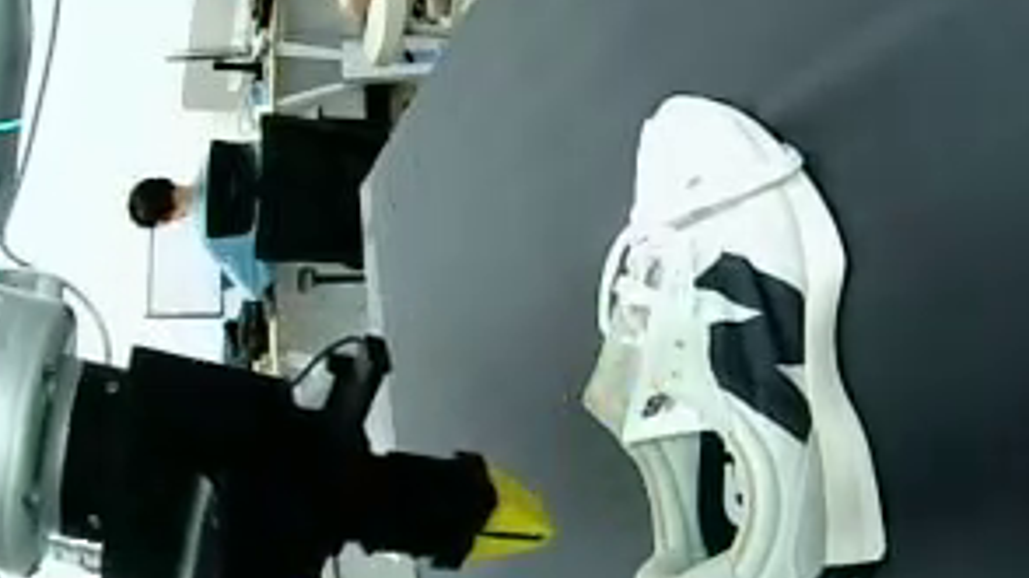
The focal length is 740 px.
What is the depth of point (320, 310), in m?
3.07
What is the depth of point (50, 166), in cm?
279.8
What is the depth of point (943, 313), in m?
0.32
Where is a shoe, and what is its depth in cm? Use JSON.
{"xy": [733, 369], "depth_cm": 34.1}
